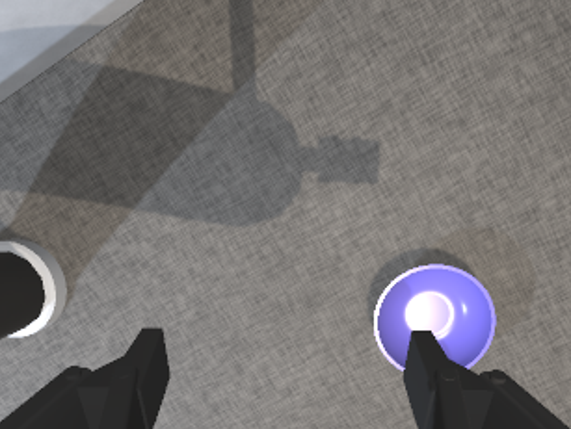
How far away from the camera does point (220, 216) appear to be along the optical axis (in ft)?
1.35

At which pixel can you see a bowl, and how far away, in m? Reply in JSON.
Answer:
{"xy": [438, 311], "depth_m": 0.388}

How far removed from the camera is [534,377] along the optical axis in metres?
0.39

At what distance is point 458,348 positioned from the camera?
0.38 m

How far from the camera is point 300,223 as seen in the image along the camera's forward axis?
403 millimetres

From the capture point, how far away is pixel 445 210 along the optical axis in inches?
15.26

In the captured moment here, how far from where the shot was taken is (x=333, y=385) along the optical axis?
16.03 inches

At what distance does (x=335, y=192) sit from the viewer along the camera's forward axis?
39.8 centimetres

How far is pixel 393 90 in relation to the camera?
0.39 meters

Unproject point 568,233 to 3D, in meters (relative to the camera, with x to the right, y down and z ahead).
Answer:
(0.233, 0.017, 0.376)
